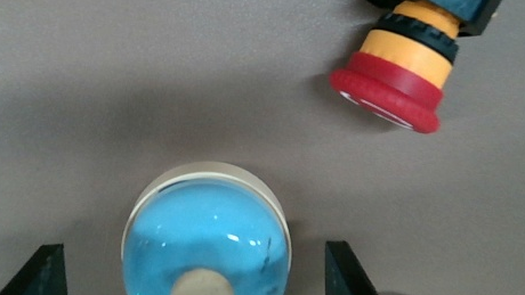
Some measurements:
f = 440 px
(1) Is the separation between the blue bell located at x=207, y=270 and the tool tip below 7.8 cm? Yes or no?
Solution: yes
